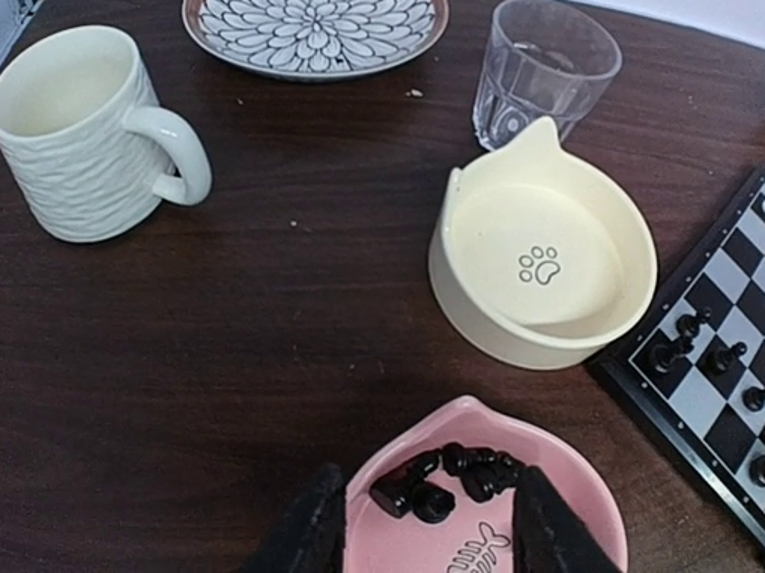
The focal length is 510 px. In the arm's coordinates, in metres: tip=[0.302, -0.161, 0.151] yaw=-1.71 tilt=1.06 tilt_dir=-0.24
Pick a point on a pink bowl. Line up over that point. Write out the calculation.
Pink bowl: pixel (387, 543)
Going straight down, the gripper lands at: (377, 519)
Gap right in the picture ≈ 0.005 m
Gap up in the picture ≈ -0.011 m
Picture right, in the arm's axes = (cos(yaw), sin(yaw)) = (cos(-1.71), sin(-1.71)) = (-0.139, -0.990)
Picture up, in the arm's axes = (-sin(yaw), cos(yaw)) = (0.990, -0.139)
Move = gap right × picture right + gap up × picture up = 0.005 × (-0.139, -0.990) + (-0.011) × (0.990, -0.139) = (-0.012, -0.003) m
New position = tip + move = (0.302, -0.161) + (-0.012, -0.003) = (0.290, -0.164) m
Length of the move = √((-0.012)² + (-0.003)²) = 0.012 m
Lined up before moving (within 0.02 m)? 0.012 < 0.02, so yes
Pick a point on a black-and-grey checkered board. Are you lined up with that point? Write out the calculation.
Black-and-grey checkered board: pixel (744, 272)
Going straight down, the gripper lands at: (377, 519)
Gap right in the picture ≈ 0.245 m
Gap up in the picture ≈ 0.145 m
Picture right, in the arm's axes = (cos(yaw), sin(yaw)) = (cos(-1.71), sin(-1.71)) = (-0.139, -0.990)
Picture up, in the arm's axes = (-sin(yaw), cos(yaw)) = (0.990, -0.139)
Move = gap right × picture right + gap up × picture up = 0.245 × (-0.139, -0.990) + 0.145 × (0.990, -0.139) = (0.109, -0.263) m
New position = tip + move = (0.302, -0.161) + (0.109, -0.263) = (0.411, -0.424) m
Length of the move = √(0.109² + (-0.263)²) = 0.285 m
Lined up (within 0.02 m)? 0.285 ≥ 0.02, so no
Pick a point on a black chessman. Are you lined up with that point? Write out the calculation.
Black chessman: pixel (720, 358)
Going straight down, the gripper lands at: (377, 519)
Gap right in the picture ≈ 0.194 m
Gap up in the picture ≈ 0.079 m
Picture right, in the arm's axes = (cos(yaw), sin(yaw)) = (cos(-1.71), sin(-1.71)) = (-0.139, -0.990)
Picture up, in the arm's axes = (-sin(yaw), cos(yaw)) = (0.990, -0.139)
Move = gap right × picture right + gap up × picture up = 0.194 × (-0.139, -0.990) + 0.079 × (0.990, -0.139) = (0.051, -0.203) m
New position = tip + move = (0.302, -0.161) + (0.051, -0.203) = (0.353, -0.364) m
Length of the move = √(0.051² + (-0.203)²) = 0.209 m
Lined up (within 0.02 m)? 0.209 ≥ 0.02, so no
